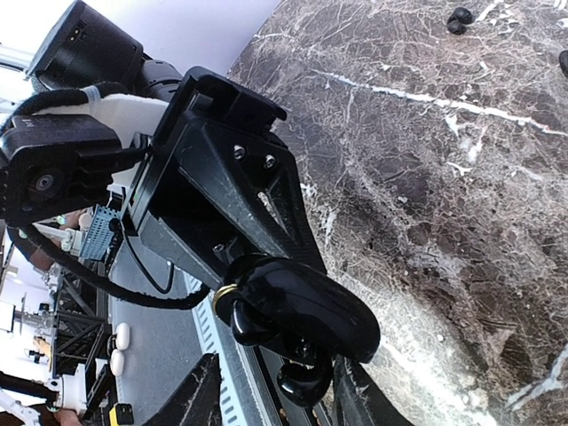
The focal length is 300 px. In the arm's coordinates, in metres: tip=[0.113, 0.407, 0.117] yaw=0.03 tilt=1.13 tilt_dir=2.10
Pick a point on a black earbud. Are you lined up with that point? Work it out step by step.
Black earbud: pixel (253, 328)
Going straight down, the gripper lands at: (288, 367)
Error right in the picture: about 0.001 m
Error up in the picture: about 0.013 m
Picture right, in the arm's axes = (cos(yaw), sin(yaw)) = (cos(0.03), sin(0.03)) = (1.000, 0.030)
Picture up, in the arm's axes = (-sin(yaw), cos(yaw)) = (-0.030, 1.000)
Move = error right * picture right + error up * picture up = 0.001 * (1.000, 0.030) + 0.013 * (-0.030, 1.000) = (0.001, 0.013) m
Goal = tip + move = (0.113, 0.407) + (0.001, 0.013) = (0.114, 0.420) m
Length of the move = sqrt(0.001^2 + 0.013^2) = 0.013 m
Lined up (within 0.02 m)? 0.013 < 0.02, so yes
